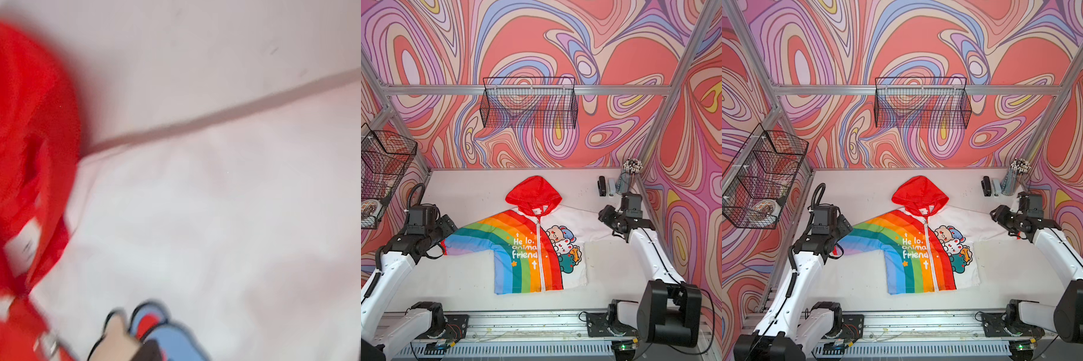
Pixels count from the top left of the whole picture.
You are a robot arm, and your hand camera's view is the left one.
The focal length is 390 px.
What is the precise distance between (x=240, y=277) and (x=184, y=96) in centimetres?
12.6

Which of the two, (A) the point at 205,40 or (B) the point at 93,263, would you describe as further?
(B) the point at 93,263

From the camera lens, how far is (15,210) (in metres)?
0.389

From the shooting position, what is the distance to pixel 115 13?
0.343m

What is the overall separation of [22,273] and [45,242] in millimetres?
51

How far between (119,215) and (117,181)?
0.024m

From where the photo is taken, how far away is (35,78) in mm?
369

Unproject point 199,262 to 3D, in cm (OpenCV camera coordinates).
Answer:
(1.6, 5.0, 27.2)

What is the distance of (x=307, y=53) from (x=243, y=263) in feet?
0.428

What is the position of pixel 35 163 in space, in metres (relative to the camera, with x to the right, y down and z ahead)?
(-0.113, -0.016, 0.357)

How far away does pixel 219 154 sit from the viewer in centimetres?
26.7

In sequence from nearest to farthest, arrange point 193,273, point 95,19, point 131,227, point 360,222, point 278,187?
point 360,222
point 278,187
point 193,273
point 131,227
point 95,19

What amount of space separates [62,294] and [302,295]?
209mm

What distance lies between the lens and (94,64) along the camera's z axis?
0.356 metres

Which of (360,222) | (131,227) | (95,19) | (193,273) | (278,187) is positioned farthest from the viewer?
(95,19)

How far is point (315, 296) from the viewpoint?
0.221m

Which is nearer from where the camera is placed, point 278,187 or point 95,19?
point 278,187

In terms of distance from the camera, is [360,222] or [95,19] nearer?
[360,222]

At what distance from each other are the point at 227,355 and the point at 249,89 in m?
0.160

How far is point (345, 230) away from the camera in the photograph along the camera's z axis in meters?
0.210

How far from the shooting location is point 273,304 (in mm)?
237

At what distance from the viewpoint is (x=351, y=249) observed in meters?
0.208

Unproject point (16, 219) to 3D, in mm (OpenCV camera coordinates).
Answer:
(-137, 29, 391)
